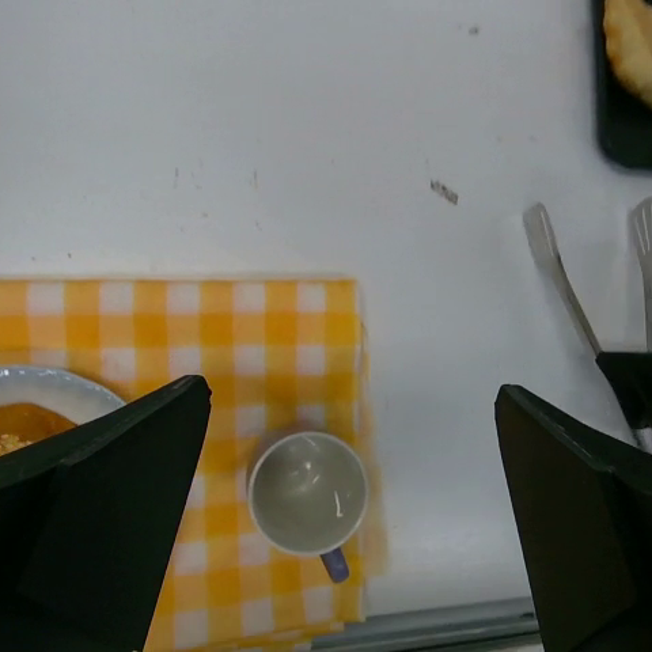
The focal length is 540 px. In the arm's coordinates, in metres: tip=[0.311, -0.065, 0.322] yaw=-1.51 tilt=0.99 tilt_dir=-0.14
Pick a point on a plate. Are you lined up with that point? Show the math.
Plate: pixel (59, 390)
Where the gripper would land if it went straight down: (258, 378)
Error right in the picture: about -0.140 m
Error up in the picture: about -0.009 m
Picture right, in the arm's axes = (cos(yaw), sin(yaw)) = (cos(-1.51), sin(-1.51)) = (0.061, -0.998)
Picture up, in the arm's axes = (-sin(yaw), cos(yaw)) = (0.998, 0.061)
Move = error right * picture right + error up * picture up = -0.140 * (0.061, -0.998) + (-0.009) * (0.998, 0.061) = (-0.018, 0.139) m
Goal = tip + move = (0.311, -0.065) + (-0.018, 0.139) = (0.293, 0.074) m
Length of the move = sqrt((-0.018)^2 + 0.139^2) = 0.140 m
Lined up (within 0.02 m)? 0.140 >= 0.02, so no
